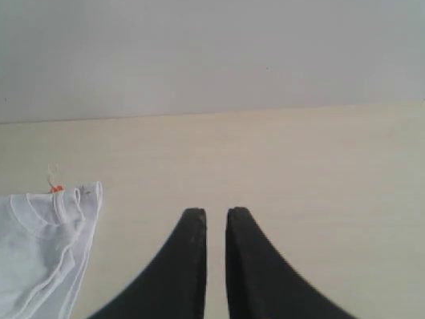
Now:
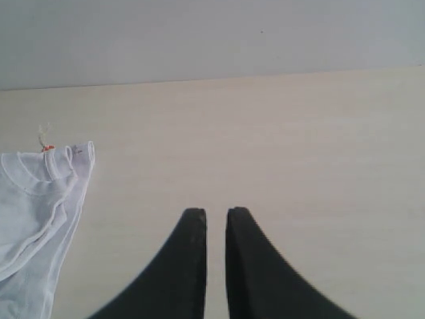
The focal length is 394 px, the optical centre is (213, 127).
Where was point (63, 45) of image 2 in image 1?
[72, 82]
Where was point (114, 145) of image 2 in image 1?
[121, 184]
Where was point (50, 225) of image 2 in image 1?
[58, 271]
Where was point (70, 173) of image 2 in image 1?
[79, 216]
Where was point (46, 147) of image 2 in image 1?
[55, 188]
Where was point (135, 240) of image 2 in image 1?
hidden
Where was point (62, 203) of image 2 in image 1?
[70, 248]
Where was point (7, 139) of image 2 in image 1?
[16, 177]
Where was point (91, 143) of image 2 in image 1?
[98, 183]
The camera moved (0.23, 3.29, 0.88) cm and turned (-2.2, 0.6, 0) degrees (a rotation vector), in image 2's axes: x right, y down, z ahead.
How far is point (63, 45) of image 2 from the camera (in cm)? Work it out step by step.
Match in image 1: (72, 82)
Lens distortion: small
Without the rotation = (72, 82) rotated by (2.2, -0.6, 0) degrees = (67, 66)
Shift in y = 66 - 45 = 21 px
Pixels from centre = 66 - 127 = -61 px
Depth = (focal length × move down - pixels from centre × move ahead) / shift = (394 × 3.29 - (-61) × 0.88) / 21 = (1296.26 - (-53.68)) / 21 = 1349.94 / 21 = 64.3 cm
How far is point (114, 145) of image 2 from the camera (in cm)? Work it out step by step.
Match in image 1: (121, 184)
Lens distortion: small
Without the rotation = (121, 184) rotated by (2.2, -0.6, 0) degrees = (117, 169)
Shift in y = 169 - 145 = 24 px
Pixels from centre = 169 - 127 = 42 px
Depth = (focal length × move down - pixels from centre × move ahead) / shift = (394 × 3.29 - 42 × 0.88) / 24 = (1296.26 - 36.96) / 24 = 1259.3 / 24 = 52.5 cm
